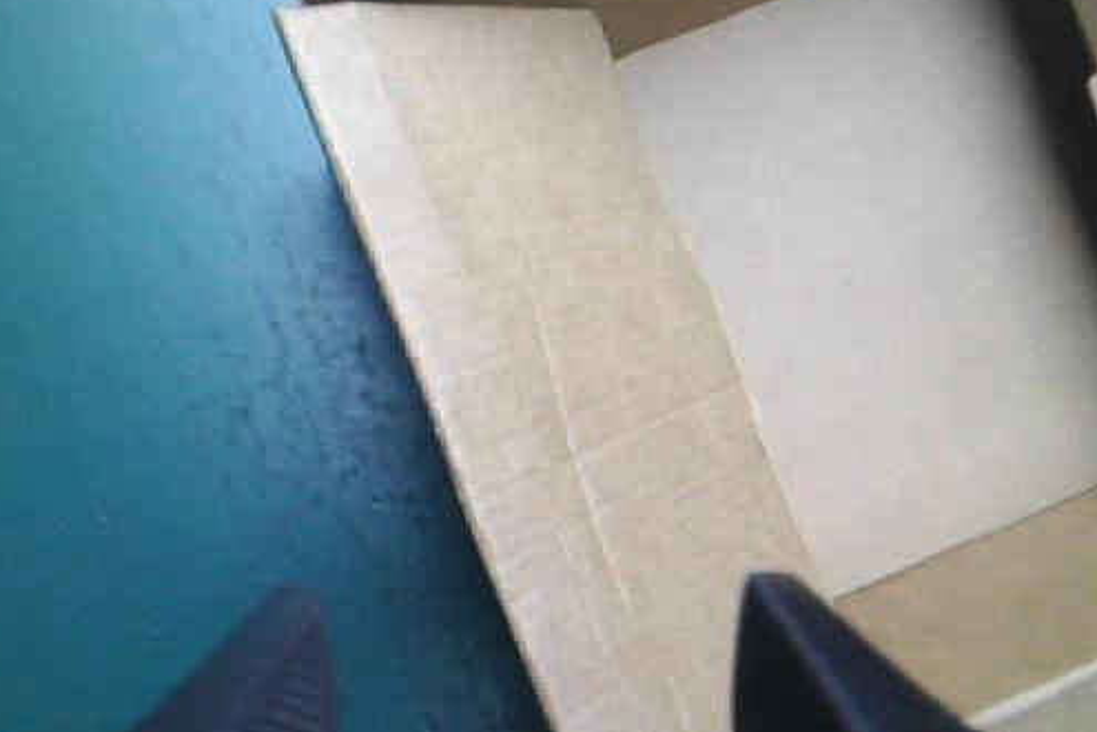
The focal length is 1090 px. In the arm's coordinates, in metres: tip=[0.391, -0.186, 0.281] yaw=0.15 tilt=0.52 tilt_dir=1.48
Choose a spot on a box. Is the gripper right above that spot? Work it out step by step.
Box: pixel (776, 267)
Where the gripper would land: (435, 581)
Error right in the picture ≈ 0.105 m
Error up in the picture ≈ 0.092 m
Picture right, in the arm's axes = (cos(yaw), sin(yaw)) = (cos(0.15), sin(0.15)) = (0.989, 0.149)
Picture up, in the arm's axes = (-sin(yaw), cos(yaw)) = (-0.149, 0.989)
Move = error right × picture right + error up × picture up = 0.105 × (0.989, 0.149) + 0.092 × (-0.149, 0.989) = (0.090, 0.107) m
Target = tip + move = (0.391, -0.186) + (0.090, 0.107) = (0.481, -0.079) m
Distance to move = √(0.090² + 0.107²) = 0.140 m
Lined up (within 0.02 m)? 0.140 ≥ 0.02, so no
